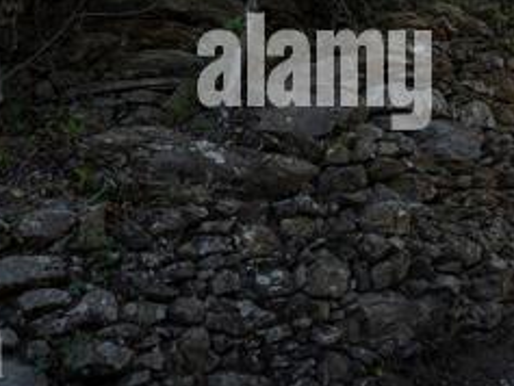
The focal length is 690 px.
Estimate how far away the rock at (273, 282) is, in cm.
337.8
